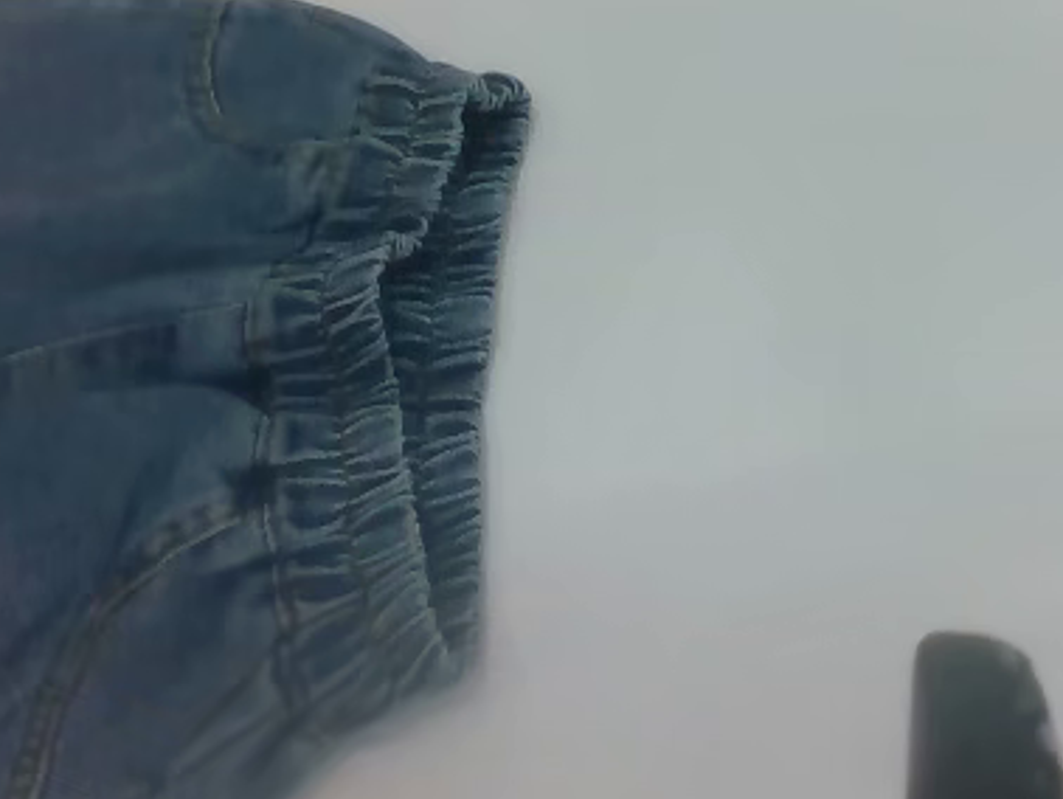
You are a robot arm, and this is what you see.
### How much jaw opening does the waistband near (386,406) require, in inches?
about 2.8 inches

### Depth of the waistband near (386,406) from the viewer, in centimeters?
about 52.2 centimeters

